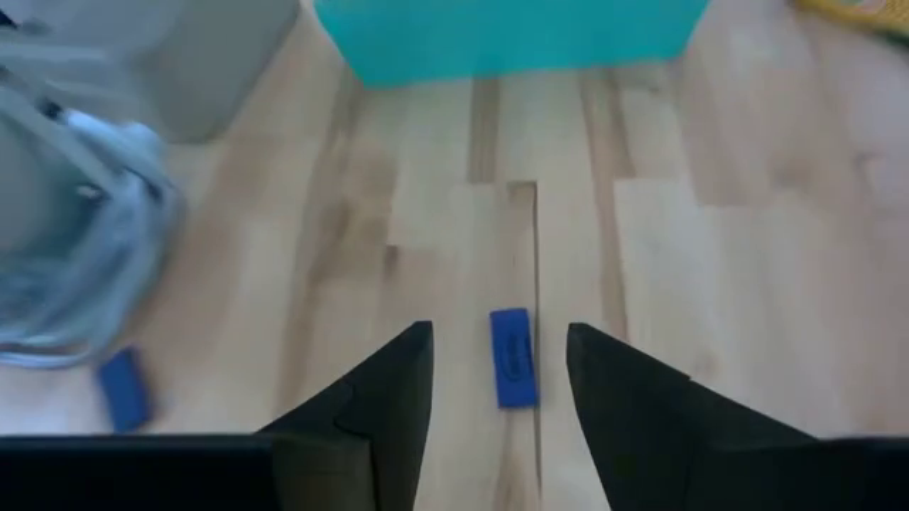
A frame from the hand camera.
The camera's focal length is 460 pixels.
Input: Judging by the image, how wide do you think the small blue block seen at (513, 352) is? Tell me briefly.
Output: Around 0.7 in across.
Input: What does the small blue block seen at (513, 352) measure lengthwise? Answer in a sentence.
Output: That's around 1.9 in.
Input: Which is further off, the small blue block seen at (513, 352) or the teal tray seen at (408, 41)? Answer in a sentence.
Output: The teal tray is deeper.
